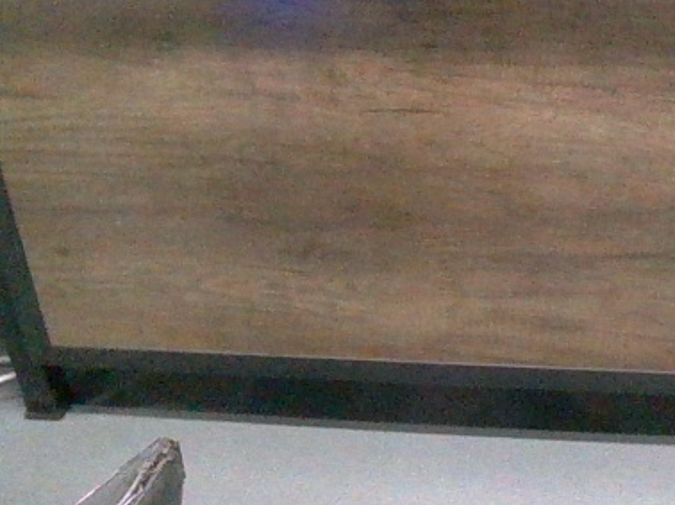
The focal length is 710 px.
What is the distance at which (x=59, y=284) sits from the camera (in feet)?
2.70

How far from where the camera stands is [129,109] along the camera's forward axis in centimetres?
70.4

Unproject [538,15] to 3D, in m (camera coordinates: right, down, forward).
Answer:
(0.170, -0.201, 0.603)

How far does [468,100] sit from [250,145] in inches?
8.28

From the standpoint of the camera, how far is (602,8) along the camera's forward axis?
1.943ft

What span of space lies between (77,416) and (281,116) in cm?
47.5

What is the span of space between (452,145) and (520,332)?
0.22 m

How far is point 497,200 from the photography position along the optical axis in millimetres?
684

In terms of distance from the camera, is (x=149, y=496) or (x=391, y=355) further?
(x=391, y=355)

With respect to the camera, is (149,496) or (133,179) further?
(133,179)

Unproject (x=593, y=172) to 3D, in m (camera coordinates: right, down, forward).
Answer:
(0.240, -0.076, 0.654)

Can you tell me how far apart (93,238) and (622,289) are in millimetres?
556

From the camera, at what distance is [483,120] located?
0.65 metres

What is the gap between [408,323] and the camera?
76.9cm

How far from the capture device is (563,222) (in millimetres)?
683

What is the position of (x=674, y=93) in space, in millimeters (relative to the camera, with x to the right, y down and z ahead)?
(297, -141, 611)

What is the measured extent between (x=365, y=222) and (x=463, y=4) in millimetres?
224

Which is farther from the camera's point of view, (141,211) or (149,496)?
(141,211)

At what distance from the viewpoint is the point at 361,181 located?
0.70 m

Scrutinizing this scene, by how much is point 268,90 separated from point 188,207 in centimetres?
15.3

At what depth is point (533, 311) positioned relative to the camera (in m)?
0.73
